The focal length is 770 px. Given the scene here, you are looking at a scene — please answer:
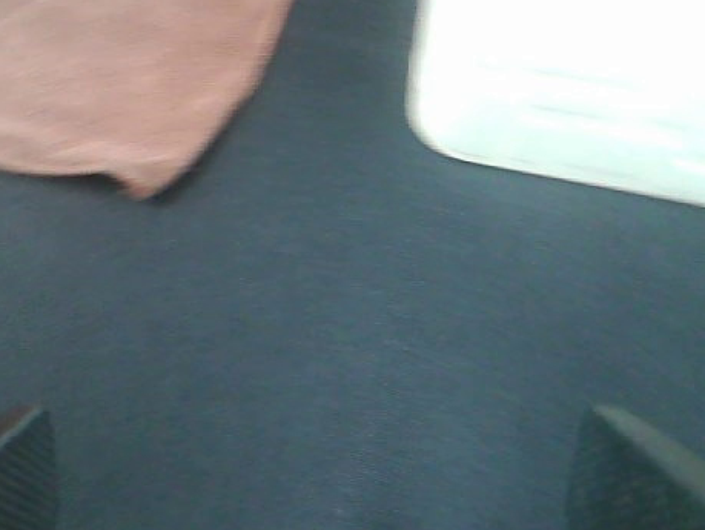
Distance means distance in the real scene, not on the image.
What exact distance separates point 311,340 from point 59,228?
127 mm

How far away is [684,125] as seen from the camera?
318mm

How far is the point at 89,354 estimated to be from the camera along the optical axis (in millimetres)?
322

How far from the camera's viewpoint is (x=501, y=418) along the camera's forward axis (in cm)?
32.2

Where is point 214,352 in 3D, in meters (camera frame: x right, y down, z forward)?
(-0.059, 0.037, 0.325)

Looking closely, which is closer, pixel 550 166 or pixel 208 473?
pixel 208 473

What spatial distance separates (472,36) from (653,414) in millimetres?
171

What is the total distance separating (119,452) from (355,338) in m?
0.108

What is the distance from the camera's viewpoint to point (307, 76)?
389 millimetres

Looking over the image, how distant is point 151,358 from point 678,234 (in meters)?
0.244

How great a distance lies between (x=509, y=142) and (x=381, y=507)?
169 mm

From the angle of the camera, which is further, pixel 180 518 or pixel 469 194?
pixel 469 194

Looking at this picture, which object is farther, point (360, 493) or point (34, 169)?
point (34, 169)

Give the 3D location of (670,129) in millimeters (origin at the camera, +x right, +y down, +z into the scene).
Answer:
(129, -55, 323)

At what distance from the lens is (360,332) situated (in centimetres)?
33.3

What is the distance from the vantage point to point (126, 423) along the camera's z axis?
311 mm

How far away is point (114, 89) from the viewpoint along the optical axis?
0.378 m

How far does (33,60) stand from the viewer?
0.382m

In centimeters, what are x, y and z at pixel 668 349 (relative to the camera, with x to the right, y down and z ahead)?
(13.5, 3.6, 33.9)

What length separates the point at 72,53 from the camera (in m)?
0.385

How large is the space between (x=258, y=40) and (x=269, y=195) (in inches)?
3.63
